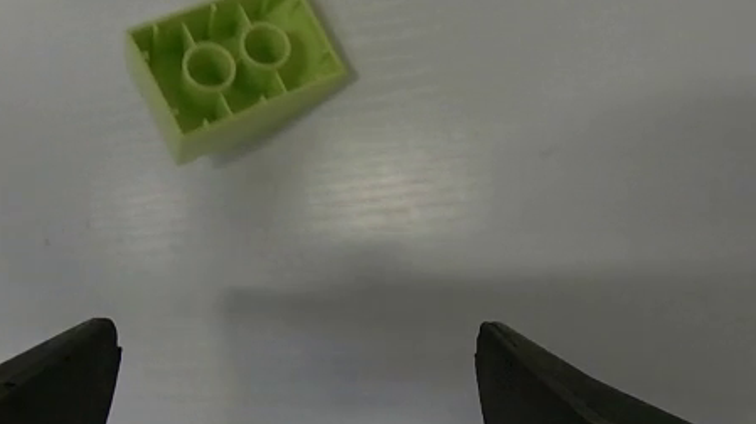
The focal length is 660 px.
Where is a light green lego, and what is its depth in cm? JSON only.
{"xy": [231, 66], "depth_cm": 16.6}
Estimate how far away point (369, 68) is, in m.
0.177
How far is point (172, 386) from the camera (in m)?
0.202
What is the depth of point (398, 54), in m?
0.175
